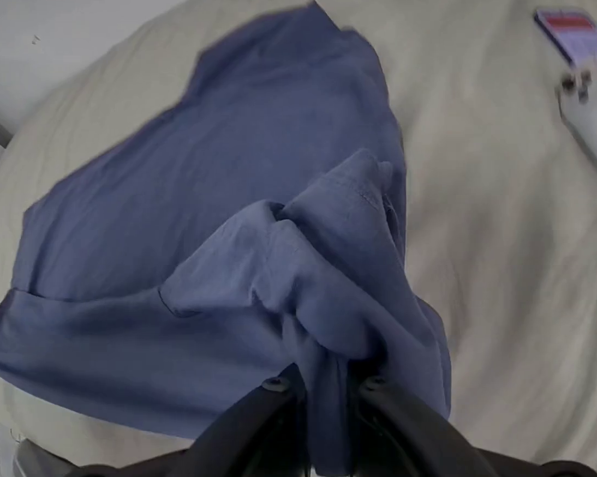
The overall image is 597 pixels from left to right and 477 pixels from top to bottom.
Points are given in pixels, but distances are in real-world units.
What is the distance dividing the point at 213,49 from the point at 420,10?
264 mm

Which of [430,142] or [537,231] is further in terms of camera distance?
[430,142]

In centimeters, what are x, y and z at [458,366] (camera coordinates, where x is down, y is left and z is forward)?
(6.8, -8.1, 13.8)

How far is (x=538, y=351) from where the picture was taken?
4.79 inches

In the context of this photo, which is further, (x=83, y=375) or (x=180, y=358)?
(x=83, y=375)

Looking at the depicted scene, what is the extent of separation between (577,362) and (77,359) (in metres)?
0.379

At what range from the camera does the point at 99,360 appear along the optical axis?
227 millimetres

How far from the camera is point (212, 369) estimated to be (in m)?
0.191

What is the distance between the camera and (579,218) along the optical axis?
5.40 inches

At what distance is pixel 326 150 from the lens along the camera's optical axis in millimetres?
227

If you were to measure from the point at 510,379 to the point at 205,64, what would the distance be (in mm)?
438

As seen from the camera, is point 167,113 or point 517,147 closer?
point 517,147

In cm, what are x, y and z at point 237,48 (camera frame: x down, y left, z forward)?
(-23.3, 8.2, 33.4)

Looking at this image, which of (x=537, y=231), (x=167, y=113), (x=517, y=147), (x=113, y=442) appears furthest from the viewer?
(x=167, y=113)

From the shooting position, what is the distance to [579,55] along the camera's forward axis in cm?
17.1

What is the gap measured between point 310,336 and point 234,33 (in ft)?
1.331

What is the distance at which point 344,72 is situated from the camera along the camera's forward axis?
25.4 centimetres

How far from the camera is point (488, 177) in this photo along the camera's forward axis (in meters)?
0.172

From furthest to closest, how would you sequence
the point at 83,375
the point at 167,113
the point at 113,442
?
the point at 167,113 > the point at 83,375 > the point at 113,442

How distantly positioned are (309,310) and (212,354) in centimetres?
12.4

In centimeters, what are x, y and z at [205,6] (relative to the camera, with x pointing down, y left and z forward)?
(-54.2, 23.7, 58.4)

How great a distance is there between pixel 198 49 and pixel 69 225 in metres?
0.326

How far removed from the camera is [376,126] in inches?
8.49
